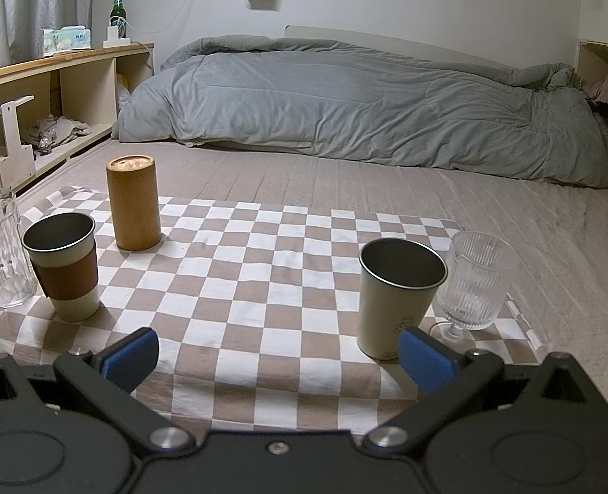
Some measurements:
- What is the distance between the camera and point column 47, row 2?
- 922mm
- What is the distance between the camera and point column 458, row 413?
- 66mm
- What is the distance between the camera and point column 44, row 179?
- 796mm
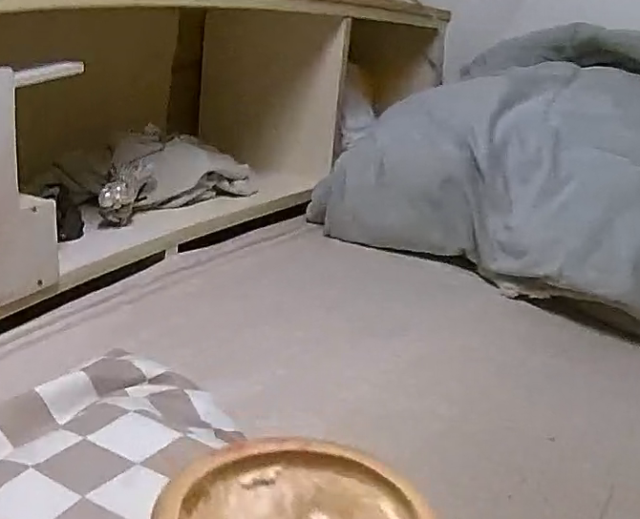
- What is the distance between the camera and point column 571, row 77?
- 935mm
- What is the distance between the camera and point column 496, row 67?
- 1065mm
- What is the distance between the camera and point column 426, row 236?
- 866mm
